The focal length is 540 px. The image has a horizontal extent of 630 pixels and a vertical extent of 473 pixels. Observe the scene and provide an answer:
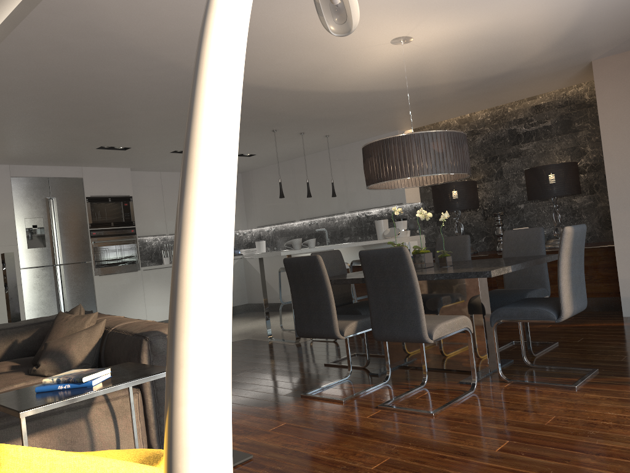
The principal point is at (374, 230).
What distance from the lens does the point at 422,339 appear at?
3063 millimetres

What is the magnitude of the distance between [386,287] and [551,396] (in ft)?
3.76

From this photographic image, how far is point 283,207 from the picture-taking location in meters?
9.26

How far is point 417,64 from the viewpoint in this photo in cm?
477

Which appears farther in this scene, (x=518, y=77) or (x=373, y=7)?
(x=518, y=77)

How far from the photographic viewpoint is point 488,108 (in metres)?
6.85

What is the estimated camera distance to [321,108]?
19.3ft

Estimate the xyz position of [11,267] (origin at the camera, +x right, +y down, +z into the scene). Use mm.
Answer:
(-3160, 317, 4709)

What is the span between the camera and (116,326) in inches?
133

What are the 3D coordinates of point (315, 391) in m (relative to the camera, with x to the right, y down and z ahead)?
(-0.41, 1.13, 3.81)

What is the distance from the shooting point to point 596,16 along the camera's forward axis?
410 cm

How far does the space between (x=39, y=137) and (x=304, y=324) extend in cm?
404

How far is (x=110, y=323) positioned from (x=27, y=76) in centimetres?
195

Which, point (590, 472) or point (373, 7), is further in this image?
point (373, 7)

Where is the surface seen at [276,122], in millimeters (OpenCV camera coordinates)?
(-1138, -1265, 6294)

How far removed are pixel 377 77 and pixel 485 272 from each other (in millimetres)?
2539

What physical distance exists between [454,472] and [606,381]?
4.82 ft

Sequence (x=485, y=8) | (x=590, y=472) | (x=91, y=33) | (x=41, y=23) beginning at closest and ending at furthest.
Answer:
(x=590, y=472)
(x=41, y=23)
(x=91, y=33)
(x=485, y=8)

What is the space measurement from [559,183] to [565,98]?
1.16m

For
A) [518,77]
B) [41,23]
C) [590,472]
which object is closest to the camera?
[590,472]

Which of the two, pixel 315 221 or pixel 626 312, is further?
pixel 315 221

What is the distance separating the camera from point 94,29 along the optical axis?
3338 millimetres

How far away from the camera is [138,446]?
2.64 meters
